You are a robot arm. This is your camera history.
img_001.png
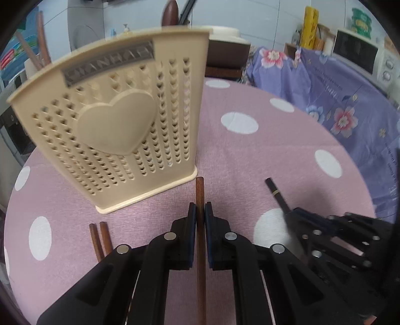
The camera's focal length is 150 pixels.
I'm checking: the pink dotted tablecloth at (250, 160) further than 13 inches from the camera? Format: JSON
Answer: {"result": false}
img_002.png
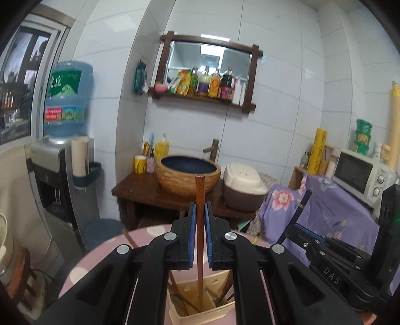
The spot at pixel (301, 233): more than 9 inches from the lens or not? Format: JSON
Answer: {"result": false}
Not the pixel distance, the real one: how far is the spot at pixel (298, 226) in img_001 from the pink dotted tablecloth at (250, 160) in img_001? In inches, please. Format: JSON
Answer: {"result_in": 4.5}
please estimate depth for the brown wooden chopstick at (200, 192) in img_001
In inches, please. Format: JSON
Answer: {"result_in": 5.2}
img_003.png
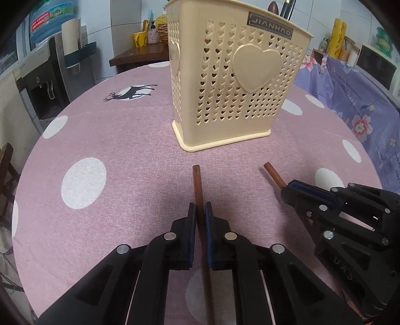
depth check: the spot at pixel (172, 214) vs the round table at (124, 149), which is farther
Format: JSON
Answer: {"result": "round table at (124, 149)"}
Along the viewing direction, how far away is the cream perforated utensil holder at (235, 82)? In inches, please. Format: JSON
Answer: {"result_in": 4.6}
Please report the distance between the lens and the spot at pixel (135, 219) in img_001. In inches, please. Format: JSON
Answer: {"result_in": 5.7}
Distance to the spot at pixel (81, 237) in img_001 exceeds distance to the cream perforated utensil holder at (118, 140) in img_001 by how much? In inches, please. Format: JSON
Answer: {"result_in": 1.2}
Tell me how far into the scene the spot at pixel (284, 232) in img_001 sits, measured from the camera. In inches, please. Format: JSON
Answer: {"result_in": 5.5}
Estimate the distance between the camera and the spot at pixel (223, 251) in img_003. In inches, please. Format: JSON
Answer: {"result_in": 2.8}
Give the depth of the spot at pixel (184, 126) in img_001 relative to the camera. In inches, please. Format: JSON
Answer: {"result_in": 4.7}
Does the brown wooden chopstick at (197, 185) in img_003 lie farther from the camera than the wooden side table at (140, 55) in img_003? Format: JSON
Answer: {"result": false}
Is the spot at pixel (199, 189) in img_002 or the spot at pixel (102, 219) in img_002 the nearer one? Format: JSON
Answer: {"result": "spot at pixel (199, 189) in img_002"}
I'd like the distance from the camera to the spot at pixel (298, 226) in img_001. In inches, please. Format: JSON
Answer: {"result_in": 4.7}
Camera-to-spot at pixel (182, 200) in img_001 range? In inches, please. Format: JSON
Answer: {"result_in": 6.5}
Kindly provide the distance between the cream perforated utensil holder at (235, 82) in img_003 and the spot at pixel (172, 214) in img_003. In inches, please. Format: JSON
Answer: {"result_in": 5.0}
